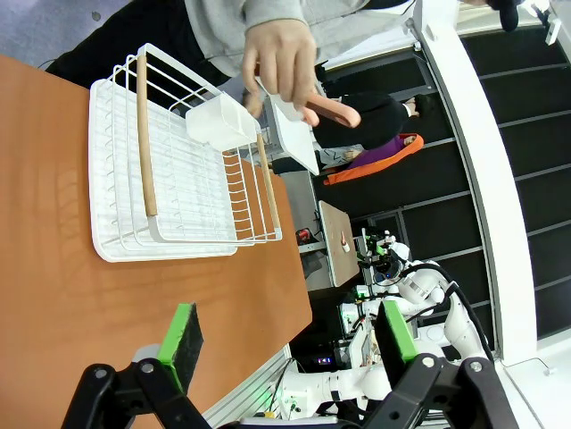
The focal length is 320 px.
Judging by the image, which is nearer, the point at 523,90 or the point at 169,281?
the point at 169,281

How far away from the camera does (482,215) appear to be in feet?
13.416

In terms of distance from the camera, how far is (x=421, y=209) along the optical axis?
4473mm

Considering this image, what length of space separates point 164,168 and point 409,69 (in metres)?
5.074

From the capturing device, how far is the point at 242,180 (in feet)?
3.018

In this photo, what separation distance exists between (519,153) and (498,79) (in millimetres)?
1187

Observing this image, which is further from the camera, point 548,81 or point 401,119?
point 548,81

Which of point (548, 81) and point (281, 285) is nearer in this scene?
point (281, 285)

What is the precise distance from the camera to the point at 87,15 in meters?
1.365

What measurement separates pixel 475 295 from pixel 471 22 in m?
4.247

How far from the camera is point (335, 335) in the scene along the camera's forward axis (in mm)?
2045

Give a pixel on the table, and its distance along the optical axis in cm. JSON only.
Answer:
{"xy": [53, 269], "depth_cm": 34.1}

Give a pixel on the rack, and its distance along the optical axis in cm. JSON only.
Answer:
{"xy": [170, 171], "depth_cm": 62.7}

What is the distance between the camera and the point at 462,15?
3.785m

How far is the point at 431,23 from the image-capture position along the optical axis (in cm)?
405.7

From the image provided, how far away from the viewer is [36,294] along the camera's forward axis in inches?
12.05

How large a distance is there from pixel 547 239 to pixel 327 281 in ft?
11.791

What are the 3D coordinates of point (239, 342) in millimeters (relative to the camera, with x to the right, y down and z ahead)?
(-105, 286, 715)

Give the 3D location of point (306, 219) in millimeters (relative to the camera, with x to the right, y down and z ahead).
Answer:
(277, -8, 4125)
